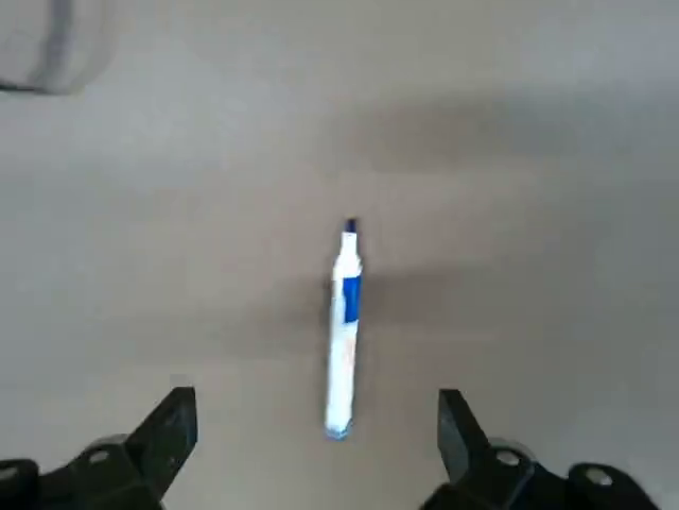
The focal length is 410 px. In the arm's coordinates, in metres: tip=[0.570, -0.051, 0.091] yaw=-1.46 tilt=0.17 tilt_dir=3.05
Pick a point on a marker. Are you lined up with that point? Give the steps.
Marker: pixel (343, 329)
Going straight down, the gripper lands at: (334, 306)
Error right in the image ≈ 0.005 m
Error up in the image ≈ -0.015 m
Image right, in the arm's axes = (cos(yaw), sin(yaw)) = (cos(-1.46), sin(-1.46)) = (0.111, -0.994)
Image up, in the arm's axes = (-sin(yaw), cos(yaw)) = (0.994, 0.111)
Move = error right × image right + error up × image up = 0.005 × (0.111, -0.994) + (-0.015) × (0.994, 0.111) = (-0.014, -0.007) m
Target = tip + move = (0.570, -0.051) + (-0.014, -0.007) = (0.556, -0.058) m
Distance to move = √((-0.014)² + (-0.007)²) = 0.016 m
Lined up (within 0.02 m)? 0.016 < 0.02, so yes
